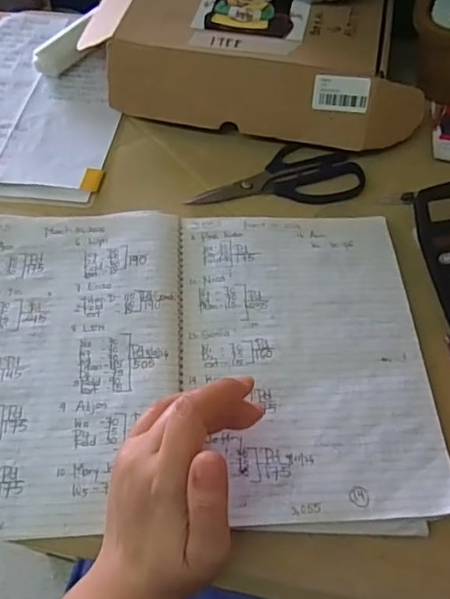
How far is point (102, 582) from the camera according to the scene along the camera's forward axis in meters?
0.315

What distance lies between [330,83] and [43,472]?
0.406 metres

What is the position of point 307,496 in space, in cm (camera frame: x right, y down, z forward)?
(5.4, 12.8, 36.1)

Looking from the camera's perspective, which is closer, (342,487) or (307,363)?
(342,487)

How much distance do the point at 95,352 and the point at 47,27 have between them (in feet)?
1.506

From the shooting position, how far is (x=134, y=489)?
0.300 m

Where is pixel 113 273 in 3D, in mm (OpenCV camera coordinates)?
(-89, -21, 437)

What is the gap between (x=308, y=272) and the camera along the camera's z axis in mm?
448

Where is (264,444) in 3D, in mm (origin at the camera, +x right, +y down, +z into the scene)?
(27, 100, 381)

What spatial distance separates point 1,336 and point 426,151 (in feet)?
1.380

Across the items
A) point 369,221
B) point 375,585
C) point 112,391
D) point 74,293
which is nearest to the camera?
point 375,585

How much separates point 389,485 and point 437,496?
2.9 cm

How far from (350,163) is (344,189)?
0.033 meters

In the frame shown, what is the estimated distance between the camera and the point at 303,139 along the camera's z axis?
52.7 cm

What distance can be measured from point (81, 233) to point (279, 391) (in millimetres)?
210

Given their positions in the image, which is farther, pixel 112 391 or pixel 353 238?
pixel 353 238

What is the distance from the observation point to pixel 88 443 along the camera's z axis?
1.232 ft

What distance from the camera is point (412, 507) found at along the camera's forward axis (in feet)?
1.159

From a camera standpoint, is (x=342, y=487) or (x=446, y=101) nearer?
(x=342, y=487)

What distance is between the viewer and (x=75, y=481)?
1.198 feet

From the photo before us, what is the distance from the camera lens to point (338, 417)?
389mm

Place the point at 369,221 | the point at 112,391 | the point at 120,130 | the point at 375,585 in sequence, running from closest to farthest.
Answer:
the point at 375,585, the point at 112,391, the point at 369,221, the point at 120,130

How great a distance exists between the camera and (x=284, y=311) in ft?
1.404
